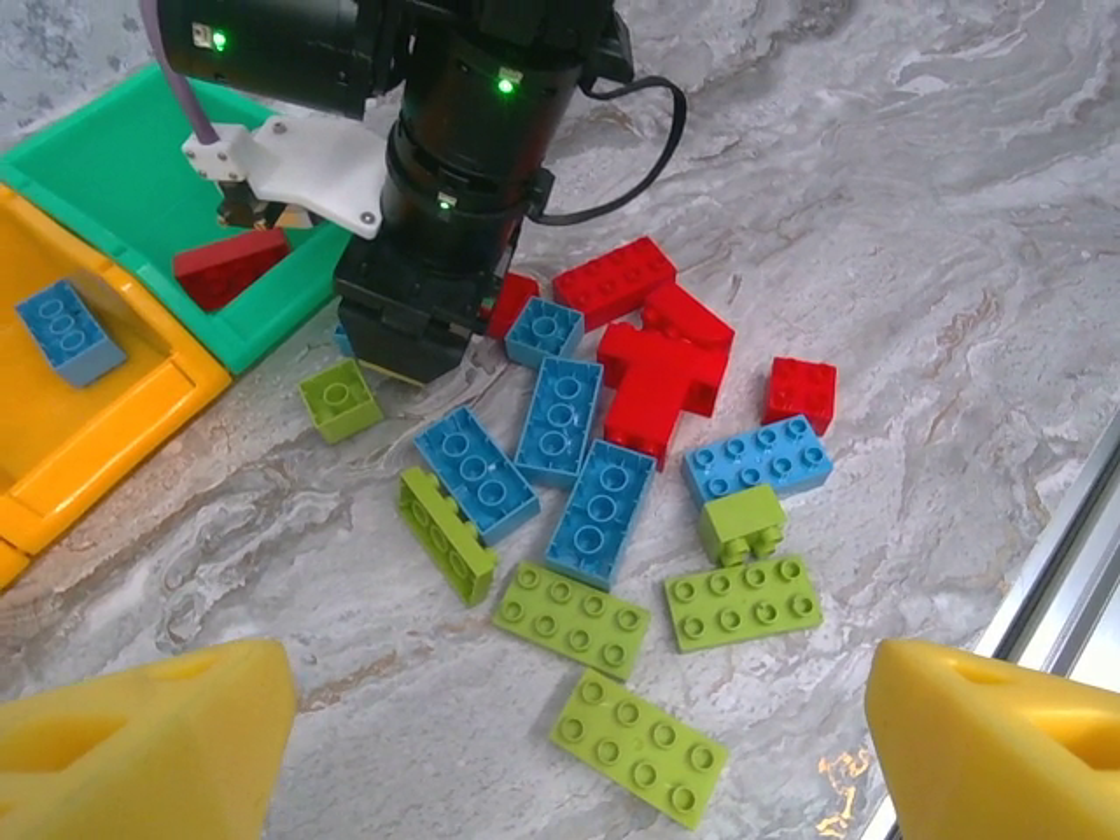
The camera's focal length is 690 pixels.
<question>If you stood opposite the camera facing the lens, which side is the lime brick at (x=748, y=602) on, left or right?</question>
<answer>Left</answer>
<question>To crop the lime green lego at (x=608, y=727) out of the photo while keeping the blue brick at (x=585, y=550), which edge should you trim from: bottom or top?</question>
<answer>Bottom</answer>
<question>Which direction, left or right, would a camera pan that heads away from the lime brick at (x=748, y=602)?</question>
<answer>Left</answer>
